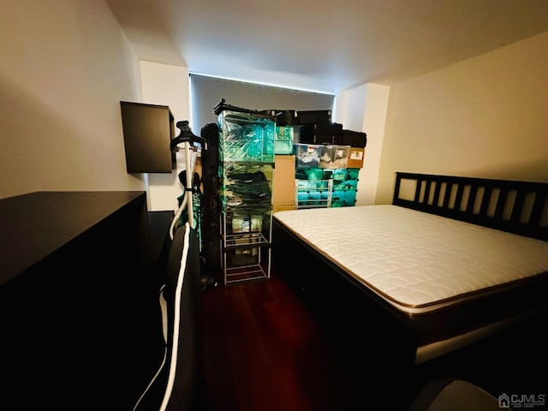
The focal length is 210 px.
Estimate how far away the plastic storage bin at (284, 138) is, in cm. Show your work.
Edge pixels: (284, 126), (284, 154)
Physical size ≈ 34.8 cm
Size in the image = 154 − 126 = 28 px
Depth = focal length × physical size ÷ size in the image = 210 × 34.8 ÷ 28 = 261.0 cm
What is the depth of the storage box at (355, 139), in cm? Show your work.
Edge pixels: (342, 136), (367, 141)
Physical size ≈ 34.1 cm
Size in the image = √((367 − 342)² + (141 − 136)²) = 25 px
Depth = focal length × physical size ÷ size in the image = 210 × 34.1 ÷ 25 = 286.4 cm
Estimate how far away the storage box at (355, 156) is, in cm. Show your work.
Edge pixels: (357, 147), (354, 168)
Physical size ≈ 28.6 cm
Size in the image = √((357 − 354)² + (168 − 147)²) = 21 px
Depth = focal length × physical size ÷ size in the image = 210 × 28.6 ÷ 21 = 286.0 cm
